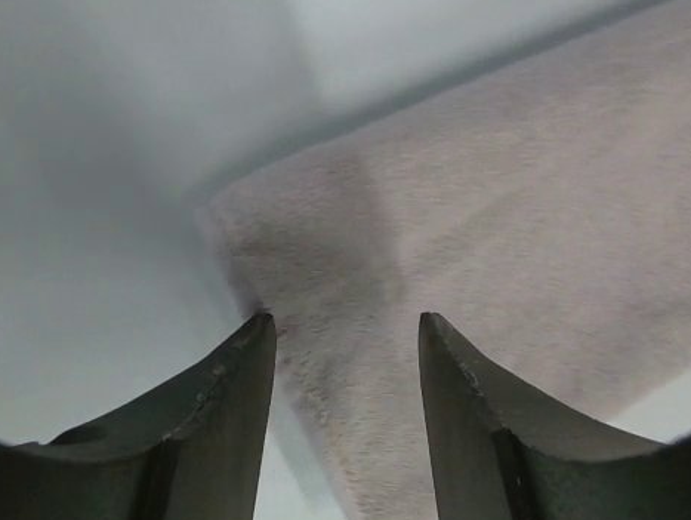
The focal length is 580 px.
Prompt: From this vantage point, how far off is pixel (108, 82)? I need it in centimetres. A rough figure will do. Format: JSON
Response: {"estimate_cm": 13}

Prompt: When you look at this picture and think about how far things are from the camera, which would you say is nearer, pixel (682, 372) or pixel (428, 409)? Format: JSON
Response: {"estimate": "pixel (428, 409)"}

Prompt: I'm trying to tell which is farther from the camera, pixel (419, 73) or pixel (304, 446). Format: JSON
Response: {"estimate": "pixel (304, 446)"}

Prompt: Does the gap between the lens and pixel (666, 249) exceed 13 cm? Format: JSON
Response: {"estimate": true}

